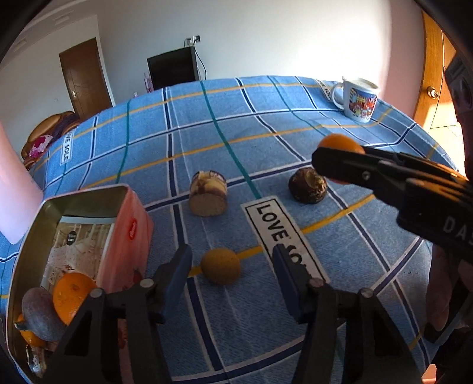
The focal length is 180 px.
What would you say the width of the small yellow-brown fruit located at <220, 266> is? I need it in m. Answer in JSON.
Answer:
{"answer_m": 0.027}
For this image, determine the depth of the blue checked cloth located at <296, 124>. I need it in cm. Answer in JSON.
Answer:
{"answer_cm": 27.7}
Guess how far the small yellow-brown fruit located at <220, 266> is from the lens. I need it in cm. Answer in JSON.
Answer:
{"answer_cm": 11.1}
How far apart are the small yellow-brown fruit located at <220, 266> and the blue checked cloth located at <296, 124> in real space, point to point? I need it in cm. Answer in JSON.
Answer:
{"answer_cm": 26.8}
